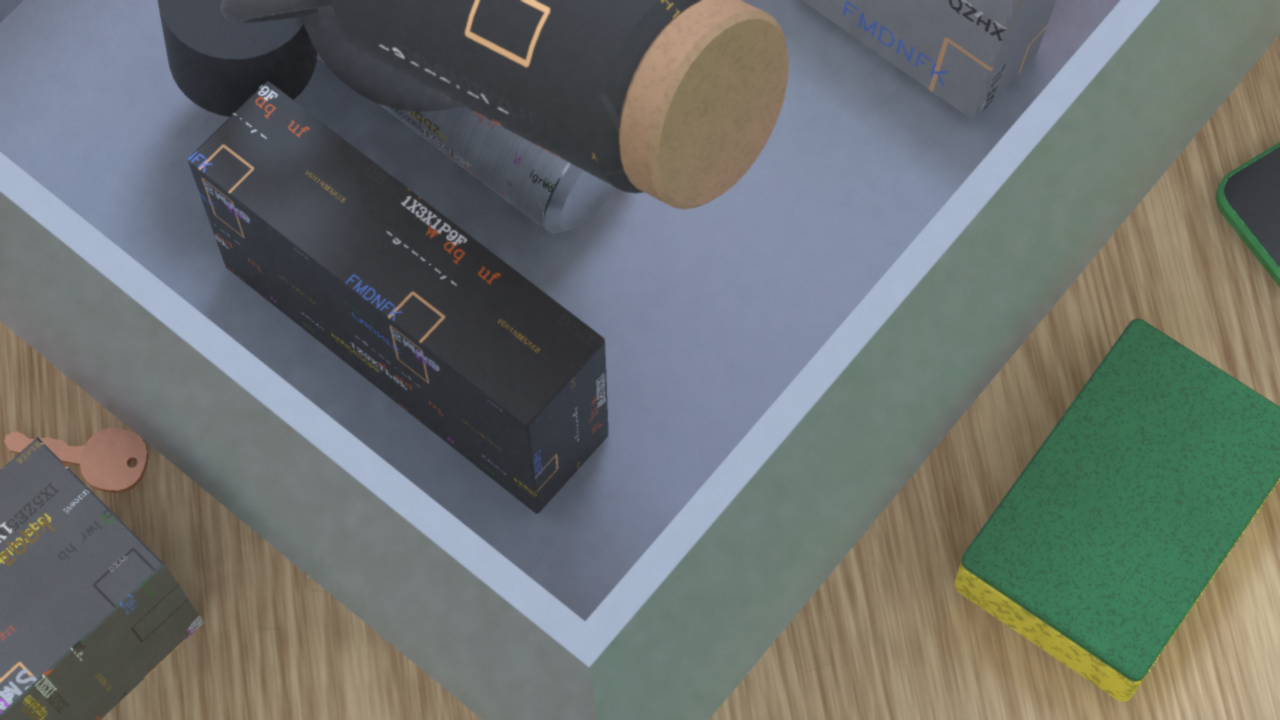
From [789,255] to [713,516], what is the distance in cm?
28.0

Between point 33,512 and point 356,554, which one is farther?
point 33,512

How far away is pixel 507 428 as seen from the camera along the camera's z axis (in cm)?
86.2

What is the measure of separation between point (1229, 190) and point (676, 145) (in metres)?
0.31

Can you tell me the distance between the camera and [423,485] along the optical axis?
930 millimetres

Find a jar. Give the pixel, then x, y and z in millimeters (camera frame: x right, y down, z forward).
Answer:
(599, 80), at (-11, -79, 725)

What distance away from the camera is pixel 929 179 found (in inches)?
38.19

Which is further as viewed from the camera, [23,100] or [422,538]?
[23,100]

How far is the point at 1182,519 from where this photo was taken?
0.89 meters

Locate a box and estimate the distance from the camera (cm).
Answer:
(404,296), 86.2 cm

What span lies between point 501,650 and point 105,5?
1.237 feet

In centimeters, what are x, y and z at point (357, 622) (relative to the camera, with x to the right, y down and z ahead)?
(-10.1, 9.4, 91.4)

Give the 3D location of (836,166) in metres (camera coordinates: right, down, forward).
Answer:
(0.075, -0.074, 0.973)

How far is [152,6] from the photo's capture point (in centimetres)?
100.6

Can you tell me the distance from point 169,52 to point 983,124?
0.31 meters

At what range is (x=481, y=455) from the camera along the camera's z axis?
91.3 cm

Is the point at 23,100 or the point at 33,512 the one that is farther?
the point at 23,100

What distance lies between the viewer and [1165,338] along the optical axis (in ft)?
2.98

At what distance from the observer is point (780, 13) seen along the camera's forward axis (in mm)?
998
